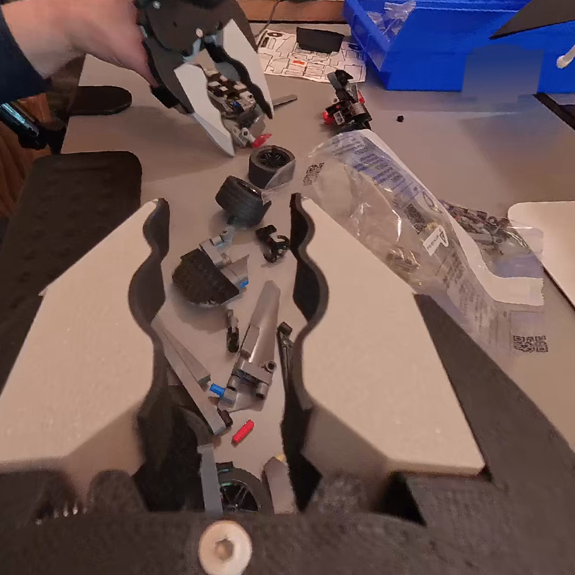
Operator: Less than 4.6 cm between the lens and point (82, 331)? (Y/N)
Robot: N
Operator: Is the distance from the camera to point (420, 202) greater than the distance to point (438, 386)? (Y/N)
Robot: Y
Operator: How far off is point (409, 213) from whoever took this picture in centimetres?
Robot: The depth of point (409, 213) is 29.1 cm.
Operator: How long would a straight line from point (535, 382) to point (82, 331) be in centimetres?
Robot: The segment joining point (535, 382) and point (82, 331) has a length of 31.4 cm.
Operator: Which sits closer to the camera, point (535, 382) or point (487, 2), in this frame?
Robot: Of the two, point (535, 382) and point (487, 2), the one nearest the camera is point (535, 382).
